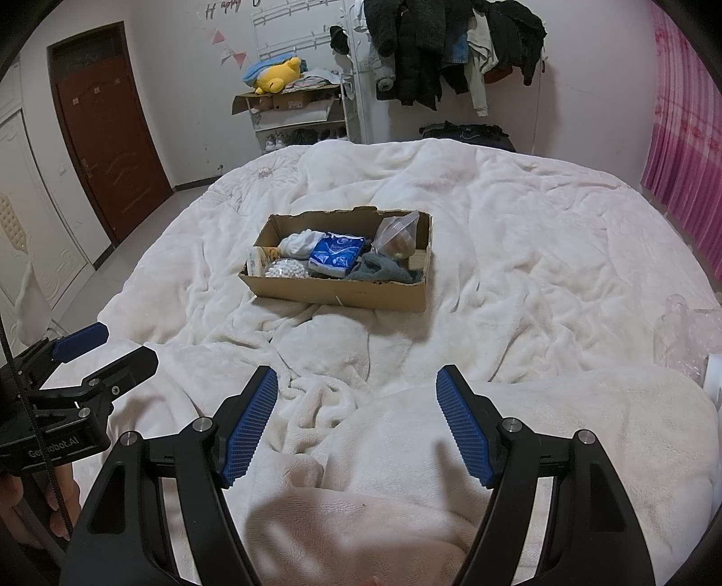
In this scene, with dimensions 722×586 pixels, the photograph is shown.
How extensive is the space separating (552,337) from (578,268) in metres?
0.176

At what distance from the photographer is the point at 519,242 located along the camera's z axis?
431 millimetres

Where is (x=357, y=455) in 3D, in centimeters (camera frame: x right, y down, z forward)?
(-0.2, 11.7, 18.3)

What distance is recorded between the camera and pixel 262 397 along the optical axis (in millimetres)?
96

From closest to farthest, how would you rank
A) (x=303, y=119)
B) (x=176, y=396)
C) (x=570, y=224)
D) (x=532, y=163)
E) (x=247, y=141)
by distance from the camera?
(x=176, y=396)
(x=570, y=224)
(x=532, y=163)
(x=303, y=119)
(x=247, y=141)

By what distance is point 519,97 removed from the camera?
1183 mm

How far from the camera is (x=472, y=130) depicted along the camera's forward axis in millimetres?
1476

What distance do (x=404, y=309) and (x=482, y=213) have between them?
1.076 feet

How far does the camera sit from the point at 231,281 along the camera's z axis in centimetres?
45.5

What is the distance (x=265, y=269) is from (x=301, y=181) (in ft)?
1.377

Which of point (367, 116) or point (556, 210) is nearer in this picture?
point (556, 210)

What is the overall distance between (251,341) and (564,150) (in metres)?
2.168

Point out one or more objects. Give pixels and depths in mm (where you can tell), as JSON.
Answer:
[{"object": "clear plastic bag", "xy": [397, 235]}, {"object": "shallow cardboard box", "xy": [343, 298], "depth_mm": 331}, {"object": "brown door", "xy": [108, 149]}, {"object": "blue packet", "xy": [336, 256], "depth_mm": 327}]

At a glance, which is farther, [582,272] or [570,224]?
[570,224]

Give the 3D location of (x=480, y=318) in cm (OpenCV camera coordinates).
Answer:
(16.1, 2.5, 34.2)

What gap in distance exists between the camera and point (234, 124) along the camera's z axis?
191.3cm

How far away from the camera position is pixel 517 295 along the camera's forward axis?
34.8 centimetres

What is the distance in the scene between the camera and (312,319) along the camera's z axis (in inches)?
13.52
